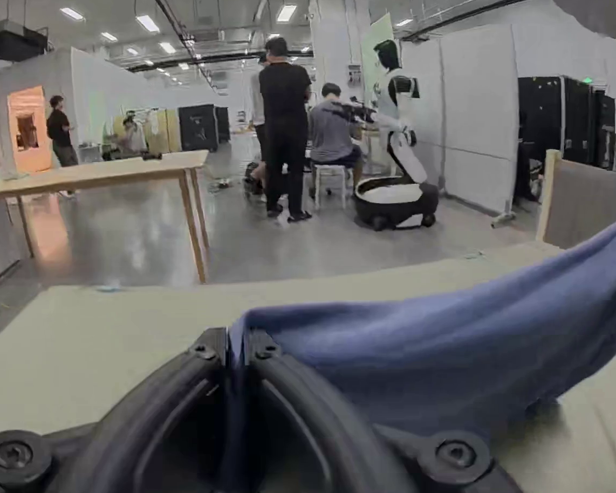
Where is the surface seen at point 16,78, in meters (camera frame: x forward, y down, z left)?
(3.783, -3.547, 6.225)

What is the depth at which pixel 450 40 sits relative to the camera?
2588 mm

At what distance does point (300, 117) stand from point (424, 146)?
1.82 meters

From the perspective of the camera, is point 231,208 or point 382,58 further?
point 231,208

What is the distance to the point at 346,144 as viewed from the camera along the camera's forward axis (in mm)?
2907

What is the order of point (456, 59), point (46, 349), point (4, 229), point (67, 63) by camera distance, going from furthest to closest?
point (67, 63) > point (456, 59) > point (4, 229) > point (46, 349)

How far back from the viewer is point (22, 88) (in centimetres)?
395.3

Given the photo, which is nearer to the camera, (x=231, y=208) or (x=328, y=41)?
(x=231, y=208)

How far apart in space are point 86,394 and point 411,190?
2.51 meters

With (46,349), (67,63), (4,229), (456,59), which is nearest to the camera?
(46,349)

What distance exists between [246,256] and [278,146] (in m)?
1.05

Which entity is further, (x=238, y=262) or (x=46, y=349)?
(x=238, y=262)

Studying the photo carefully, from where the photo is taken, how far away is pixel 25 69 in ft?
12.43

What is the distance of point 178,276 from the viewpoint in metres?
1.90

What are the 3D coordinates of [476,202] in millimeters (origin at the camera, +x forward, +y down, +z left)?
(2948, -385, -1778)

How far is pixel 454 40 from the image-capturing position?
8.344 ft

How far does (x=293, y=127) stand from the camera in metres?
2.52

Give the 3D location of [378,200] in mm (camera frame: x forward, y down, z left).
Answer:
(2469, -356, -585)

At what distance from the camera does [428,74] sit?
3.11m

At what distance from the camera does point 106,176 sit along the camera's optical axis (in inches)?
51.88

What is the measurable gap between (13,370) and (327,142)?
2871mm

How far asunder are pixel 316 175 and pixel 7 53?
21.692ft

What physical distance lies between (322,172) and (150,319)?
267.4 cm
